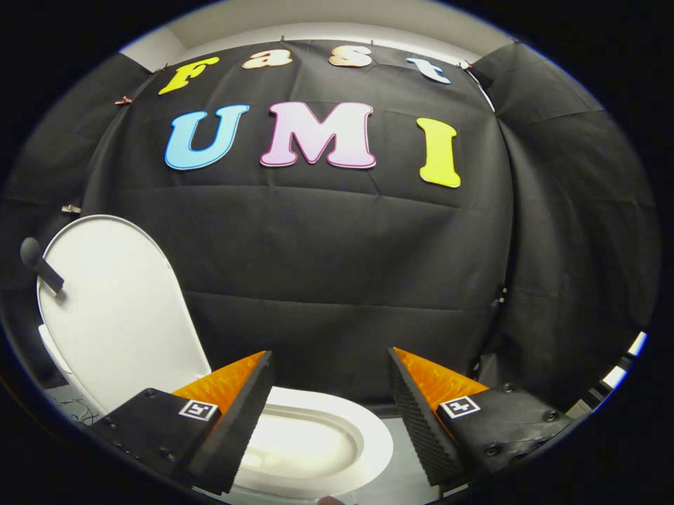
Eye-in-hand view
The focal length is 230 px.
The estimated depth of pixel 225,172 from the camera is 0.647m.
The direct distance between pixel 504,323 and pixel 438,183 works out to 0.656m.
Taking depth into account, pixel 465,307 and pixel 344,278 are 0.461m apart.
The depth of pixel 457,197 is 0.703m.
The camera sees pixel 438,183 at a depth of 0.697m.
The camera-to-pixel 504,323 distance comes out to 0.678m.
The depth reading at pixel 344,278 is 0.686m.
